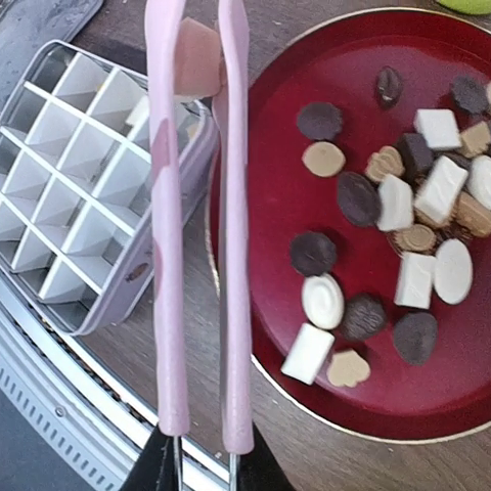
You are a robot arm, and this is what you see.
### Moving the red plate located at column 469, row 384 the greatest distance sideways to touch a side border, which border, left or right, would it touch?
Left.

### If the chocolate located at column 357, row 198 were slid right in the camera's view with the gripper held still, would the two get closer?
No.

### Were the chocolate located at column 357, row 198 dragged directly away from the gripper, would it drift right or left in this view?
Right.

